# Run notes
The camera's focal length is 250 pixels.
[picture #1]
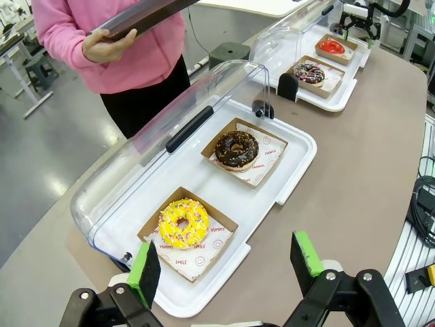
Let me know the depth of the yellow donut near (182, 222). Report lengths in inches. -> 17.5 inches
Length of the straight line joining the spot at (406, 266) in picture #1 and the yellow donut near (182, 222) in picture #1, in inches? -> 23.4 inches
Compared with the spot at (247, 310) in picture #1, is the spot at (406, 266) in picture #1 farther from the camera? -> Yep
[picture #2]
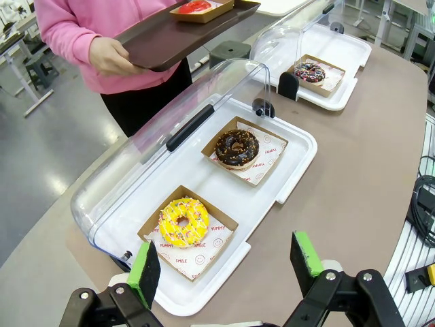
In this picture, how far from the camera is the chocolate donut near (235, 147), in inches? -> 20.6 inches
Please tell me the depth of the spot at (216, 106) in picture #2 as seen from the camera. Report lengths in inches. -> 14.7 inches
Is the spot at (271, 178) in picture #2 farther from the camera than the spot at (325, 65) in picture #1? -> Nope
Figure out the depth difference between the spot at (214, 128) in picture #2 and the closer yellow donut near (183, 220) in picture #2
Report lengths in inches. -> 5.2 inches
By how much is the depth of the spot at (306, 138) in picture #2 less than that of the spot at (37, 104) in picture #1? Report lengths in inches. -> 67.7 inches
